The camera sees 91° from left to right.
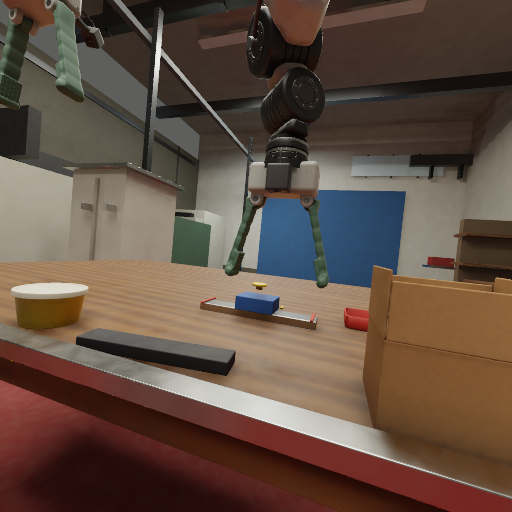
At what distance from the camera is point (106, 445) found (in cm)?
119.3

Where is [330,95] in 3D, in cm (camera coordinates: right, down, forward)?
(191.1, -411.7, 641.8)

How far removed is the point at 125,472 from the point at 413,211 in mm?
9764

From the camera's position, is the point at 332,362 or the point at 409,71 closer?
the point at 332,362

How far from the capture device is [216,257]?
30.979 ft

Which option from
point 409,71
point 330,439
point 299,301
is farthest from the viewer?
point 409,71

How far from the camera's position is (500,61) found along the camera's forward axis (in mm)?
5623

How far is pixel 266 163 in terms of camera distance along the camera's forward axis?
1.163ft

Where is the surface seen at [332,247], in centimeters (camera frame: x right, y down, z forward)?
(280.7, -31.2, 918.0)

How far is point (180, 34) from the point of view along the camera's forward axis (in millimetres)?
5701

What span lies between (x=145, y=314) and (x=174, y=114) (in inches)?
351.44

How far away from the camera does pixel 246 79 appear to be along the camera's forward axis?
7.020m

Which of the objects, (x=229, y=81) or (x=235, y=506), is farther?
(x=229, y=81)

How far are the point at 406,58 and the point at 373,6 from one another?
1.948 m

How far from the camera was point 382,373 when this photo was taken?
0.230 metres

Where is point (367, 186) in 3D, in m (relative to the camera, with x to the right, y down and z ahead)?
(3.967, -2.473, 8.902)

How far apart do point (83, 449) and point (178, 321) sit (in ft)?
3.912

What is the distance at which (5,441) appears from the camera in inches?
45.80

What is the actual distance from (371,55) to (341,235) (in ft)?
16.799

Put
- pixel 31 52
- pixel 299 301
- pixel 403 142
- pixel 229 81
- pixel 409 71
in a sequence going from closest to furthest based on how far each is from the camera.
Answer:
pixel 299 301 → pixel 31 52 → pixel 409 71 → pixel 229 81 → pixel 403 142

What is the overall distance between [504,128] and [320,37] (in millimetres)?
9118

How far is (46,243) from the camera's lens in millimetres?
3237

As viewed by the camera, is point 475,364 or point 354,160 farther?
point 354,160
